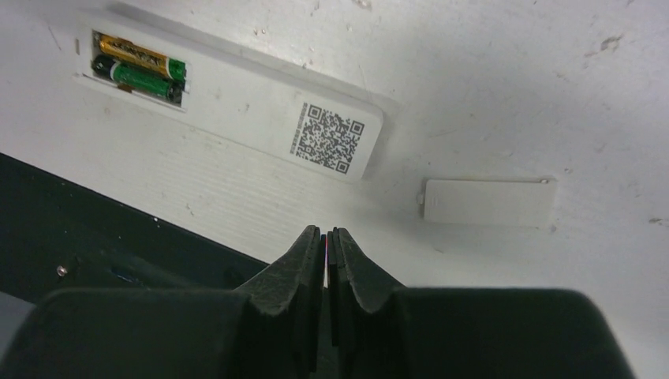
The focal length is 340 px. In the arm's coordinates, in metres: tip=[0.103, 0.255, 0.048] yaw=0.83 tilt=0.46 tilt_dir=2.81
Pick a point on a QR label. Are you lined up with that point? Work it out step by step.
QR label: pixel (328, 133)
Spot straight below the gripper: (341, 188)
Error right in the picture ≈ -0.003 m
Error up in the picture ≈ 0.037 m
Picture right, in the arm's axes = (cos(yaw), sin(yaw)) = (cos(0.83), sin(0.83)) = (0.675, 0.738)
Picture up, in the arm's axes = (-sin(yaw), cos(yaw)) = (-0.738, 0.675)
Move = error right × picture right + error up × picture up = -0.003 × (0.675, 0.738) + 0.037 × (-0.738, 0.675) = (-0.029, 0.023) m
New position = tip + move = (0.103, 0.255) + (-0.029, 0.023) = (0.074, 0.278) m
Length of the move = √((-0.029)² + 0.023²) = 0.037 m
Lined up (within 0.02 m)? 0.037 ≥ 0.02, so no
